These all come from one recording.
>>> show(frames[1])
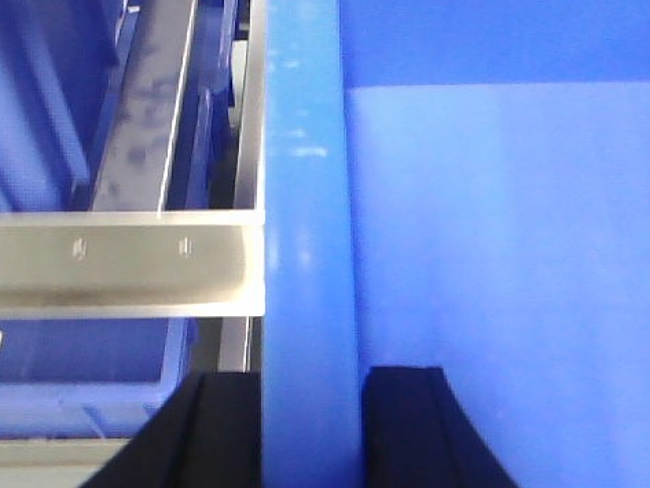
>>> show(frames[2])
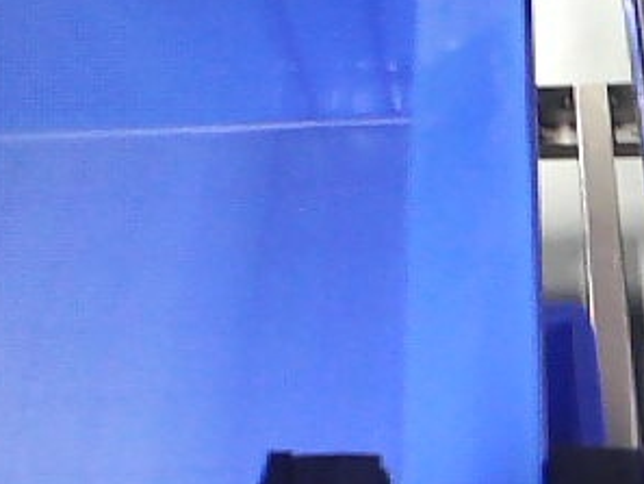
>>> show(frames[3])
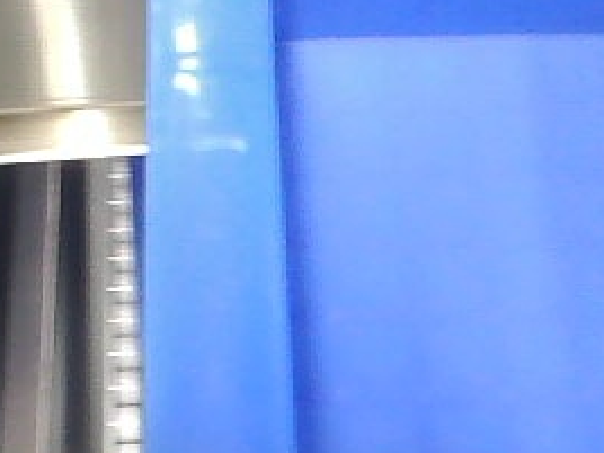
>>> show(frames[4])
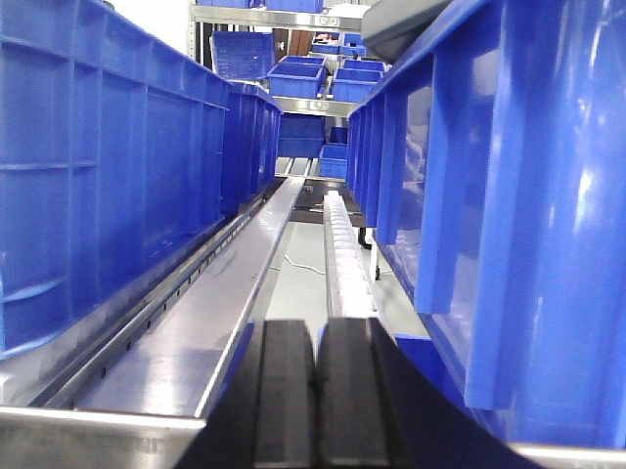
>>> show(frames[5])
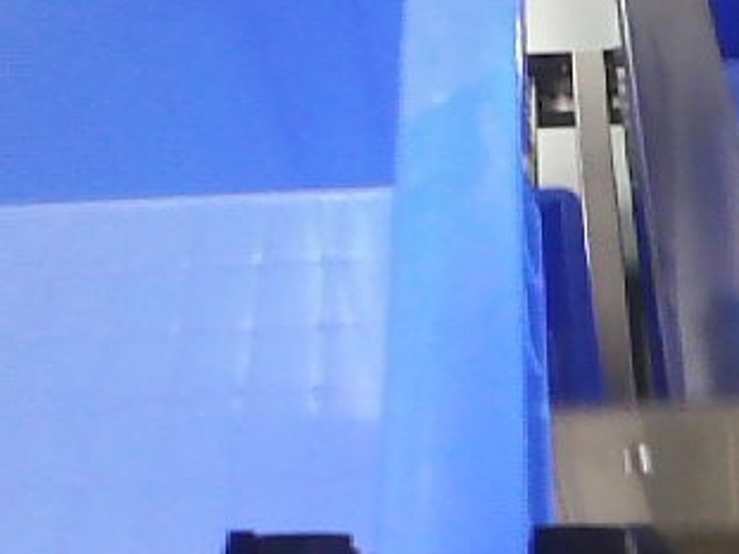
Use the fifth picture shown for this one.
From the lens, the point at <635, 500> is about 35.5 cm away.
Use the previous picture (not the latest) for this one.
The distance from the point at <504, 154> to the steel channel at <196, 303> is 22.4 cm.
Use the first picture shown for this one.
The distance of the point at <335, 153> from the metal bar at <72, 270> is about 29.6 cm.
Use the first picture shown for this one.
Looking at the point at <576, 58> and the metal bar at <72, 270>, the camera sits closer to the point at <576, 58>.
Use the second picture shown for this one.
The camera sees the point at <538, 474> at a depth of 10.7 cm.
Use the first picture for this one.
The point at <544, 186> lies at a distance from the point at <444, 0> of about 9.3 cm.
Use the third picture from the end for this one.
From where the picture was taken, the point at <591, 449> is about 28.8 cm away.
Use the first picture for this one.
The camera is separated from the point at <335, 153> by 11.1 cm.
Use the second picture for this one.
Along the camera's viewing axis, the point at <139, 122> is 35.1 cm out.
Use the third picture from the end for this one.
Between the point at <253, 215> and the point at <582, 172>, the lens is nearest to the point at <253, 215>.
